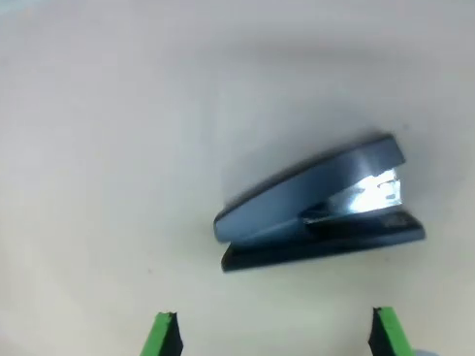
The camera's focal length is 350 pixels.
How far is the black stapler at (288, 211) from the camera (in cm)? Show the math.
Physical size ≈ 10.8 cm
Edge pixels: (214, 227), (399, 188)
Size in pixels = √((399 − 214)² + (227 − 188)²) = 189 px
Depth = focal length × physical size / size in pixels = 350 × 10.8 / 189 = 20.0 cm
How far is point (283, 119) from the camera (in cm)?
20.2
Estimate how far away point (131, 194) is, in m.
0.227
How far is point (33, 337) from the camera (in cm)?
28.7
